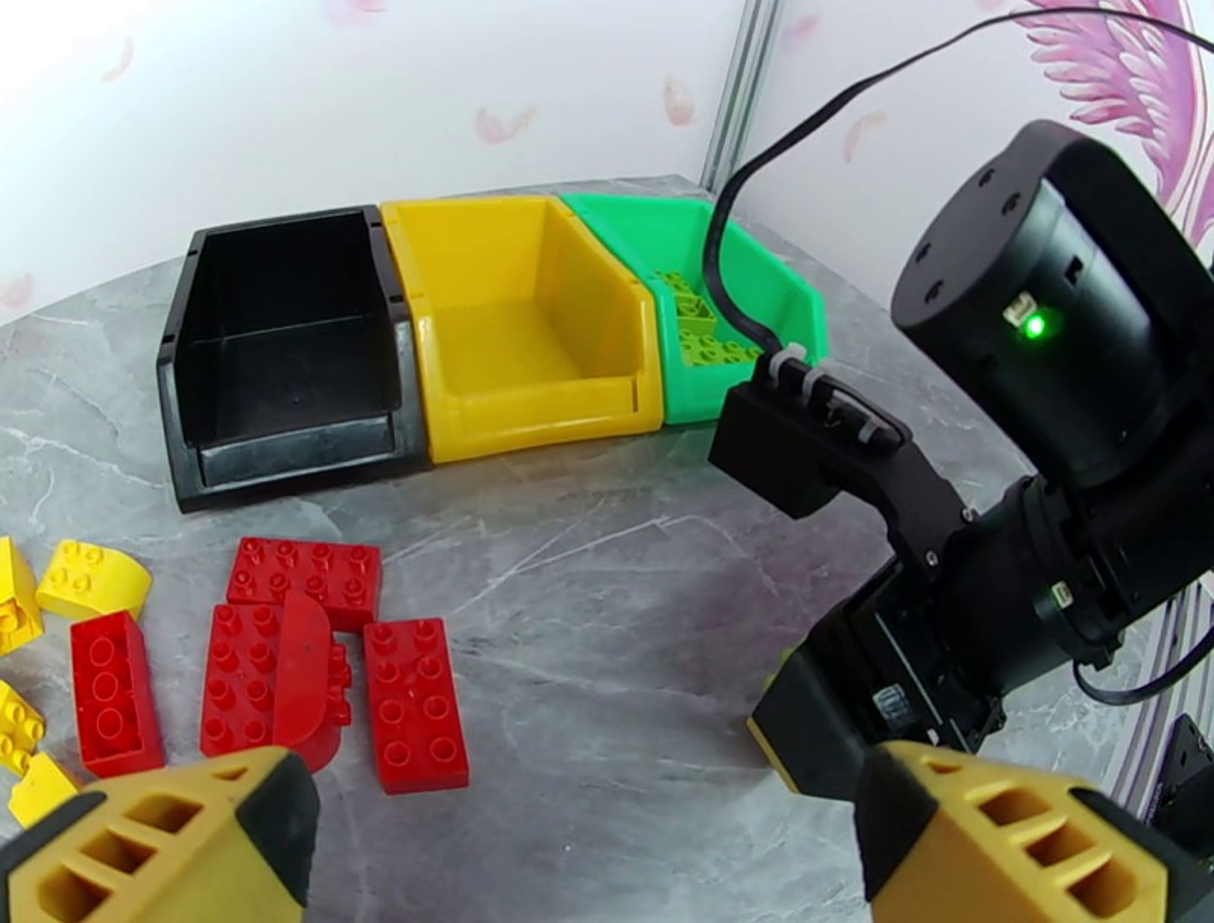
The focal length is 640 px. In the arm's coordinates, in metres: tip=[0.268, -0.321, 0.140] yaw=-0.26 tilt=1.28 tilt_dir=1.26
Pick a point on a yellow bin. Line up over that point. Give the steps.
Yellow bin: pixel (533, 325)
Spot straight below the gripper: (524, 891)
Gap right in the picture ≈ -0.014 m
Gap up in the picture ≈ 0.335 m
Picture right, in the arm's axes = (cos(yaw), sin(yaw)) = (cos(-0.26), sin(-0.26)) = (0.966, -0.257)
Picture up, in the arm's axes = (-sin(yaw), cos(yaw)) = (0.257, 0.966)
Move = gap right · picture right + gap up · picture up = -0.014 · (0.966, -0.257) + 0.335 · (0.257, 0.966) = (0.073, 0.327) m
Goal = tip + move = (0.268, -0.321) + (0.073, 0.327) = (0.341, 0.006) m
Distance to move = √(0.073² + 0.327²) = 0.335 m
Lined up before the move (within 0.02 m)? 0.335 ≥ 0.02, so no
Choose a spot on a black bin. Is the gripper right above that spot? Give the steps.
Black bin: pixel (284, 363)
Spot straight below the gripper: (524, 891)
Gap right in the picture ≈ -0.163 m
Gap up in the picture ≈ 0.268 m
Picture right, in the arm's axes = (cos(yaw), sin(yaw)) = (cos(-0.26), sin(-0.26)) = (0.966, -0.257)
Picture up, in the arm's axes = (-sin(yaw), cos(yaw)) = (0.257, 0.966)
Move = gap right · picture right + gap up · picture up = -0.163 · (0.966, -0.257) + 0.268 · (0.257, 0.966) = (-0.089, 0.301) m
Goal = tip + move = (0.268, -0.321) + (-0.089, 0.301) = (0.179, -0.020) m
Distance to move = √((-0.089)² + 0.301²) = 0.314 m
Lined up (within 0.02 m)? 0.314 ≥ 0.02, so no
